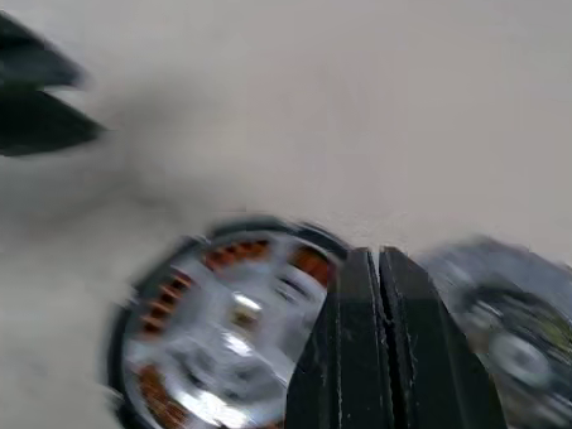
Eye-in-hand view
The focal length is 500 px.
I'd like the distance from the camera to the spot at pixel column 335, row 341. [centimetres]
Depth: 7.1 cm.
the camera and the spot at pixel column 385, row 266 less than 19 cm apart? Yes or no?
yes
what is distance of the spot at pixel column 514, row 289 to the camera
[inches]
Roughly 5.8 in.
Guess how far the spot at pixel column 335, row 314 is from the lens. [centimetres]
Roughly 7.6 cm from the viewpoint.
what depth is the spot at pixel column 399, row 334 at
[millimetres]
Roughly 72 mm from the viewpoint.
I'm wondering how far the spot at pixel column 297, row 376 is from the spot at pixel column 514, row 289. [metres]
Approximately 0.104 m.
